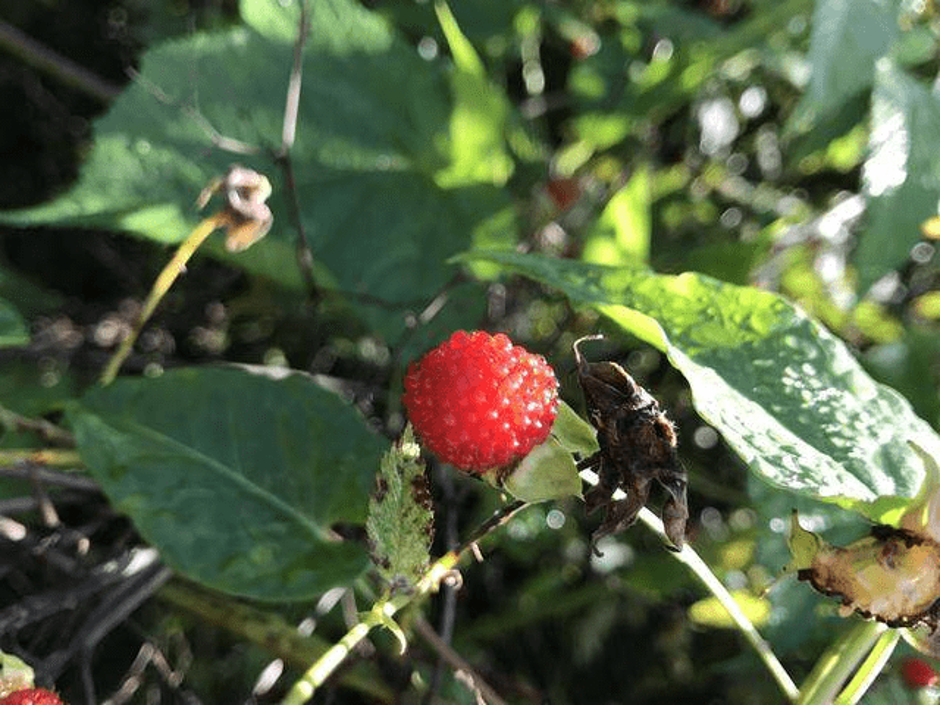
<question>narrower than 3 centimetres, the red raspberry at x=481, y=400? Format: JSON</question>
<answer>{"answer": true}</answer>
